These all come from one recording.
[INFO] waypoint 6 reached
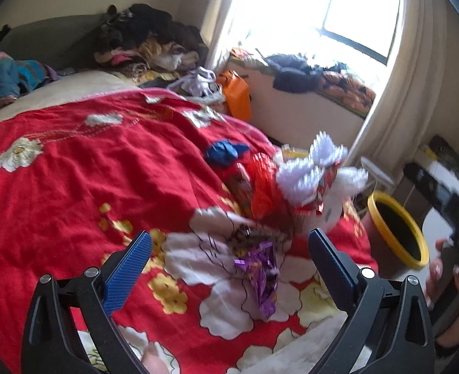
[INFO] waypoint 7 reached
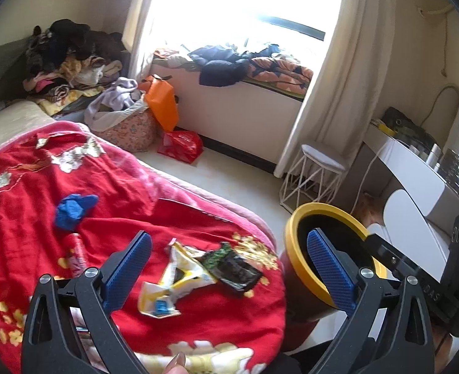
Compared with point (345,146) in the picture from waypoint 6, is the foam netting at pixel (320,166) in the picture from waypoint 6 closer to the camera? yes
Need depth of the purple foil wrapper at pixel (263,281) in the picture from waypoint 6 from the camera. Approximately 154 millimetres.
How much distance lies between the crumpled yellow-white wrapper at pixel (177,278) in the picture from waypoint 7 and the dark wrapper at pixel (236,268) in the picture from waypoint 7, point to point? Looks like 76 millimetres.
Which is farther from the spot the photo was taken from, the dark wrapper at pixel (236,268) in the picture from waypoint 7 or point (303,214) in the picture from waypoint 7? point (303,214) in the picture from waypoint 7
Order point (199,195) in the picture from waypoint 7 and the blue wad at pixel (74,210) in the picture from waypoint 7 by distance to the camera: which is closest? The blue wad at pixel (74,210) in the picture from waypoint 7 is the nearer one.
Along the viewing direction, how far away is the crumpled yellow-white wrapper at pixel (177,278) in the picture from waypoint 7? It's 207 millimetres away.
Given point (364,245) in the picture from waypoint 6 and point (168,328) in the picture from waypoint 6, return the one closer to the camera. Should be point (168,328) in the picture from waypoint 6.
